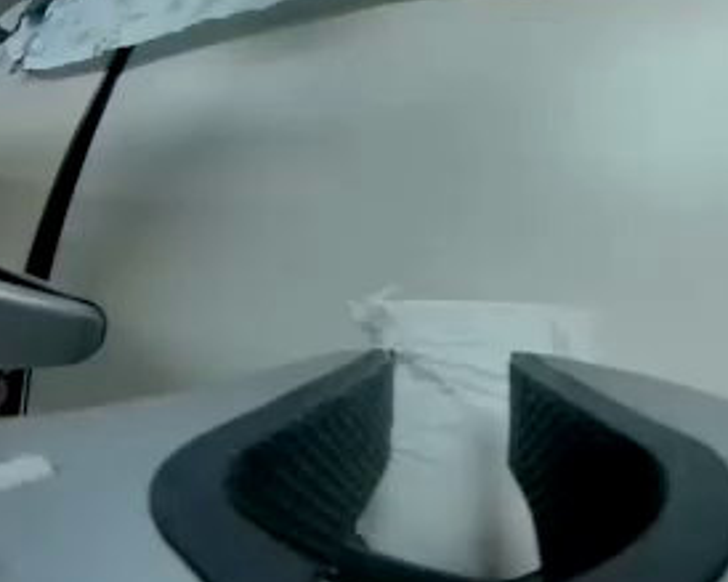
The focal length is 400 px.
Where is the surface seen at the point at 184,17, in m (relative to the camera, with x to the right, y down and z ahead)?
(-0.249, -0.326, 0.424)

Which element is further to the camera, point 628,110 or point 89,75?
point 89,75

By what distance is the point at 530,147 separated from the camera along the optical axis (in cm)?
22.5

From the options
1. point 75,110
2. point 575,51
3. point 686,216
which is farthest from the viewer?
point 75,110

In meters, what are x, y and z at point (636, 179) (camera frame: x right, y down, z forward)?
(0.157, -0.056, 0.192)

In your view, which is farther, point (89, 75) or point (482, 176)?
point (89, 75)

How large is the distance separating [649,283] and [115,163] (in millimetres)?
566

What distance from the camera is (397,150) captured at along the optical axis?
0.27 m

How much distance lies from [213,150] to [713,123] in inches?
16.30

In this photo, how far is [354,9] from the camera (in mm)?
314

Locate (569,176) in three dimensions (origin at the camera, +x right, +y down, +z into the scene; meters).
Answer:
(0.123, -0.063, 0.212)

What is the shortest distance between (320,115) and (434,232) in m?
0.15

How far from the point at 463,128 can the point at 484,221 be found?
0.07 metres

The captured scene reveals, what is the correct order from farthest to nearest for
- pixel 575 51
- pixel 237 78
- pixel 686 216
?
pixel 237 78 → pixel 575 51 → pixel 686 216

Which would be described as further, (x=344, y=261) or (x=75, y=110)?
(x=75, y=110)

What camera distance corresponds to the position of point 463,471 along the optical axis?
0.741ft

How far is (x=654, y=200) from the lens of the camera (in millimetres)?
186

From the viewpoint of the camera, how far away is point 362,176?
0.28m

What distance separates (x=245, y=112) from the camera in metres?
0.36

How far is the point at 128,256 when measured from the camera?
1.358 feet

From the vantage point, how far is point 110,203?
45.3cm

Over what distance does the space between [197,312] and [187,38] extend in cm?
36.5

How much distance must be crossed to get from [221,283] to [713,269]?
34.4cm
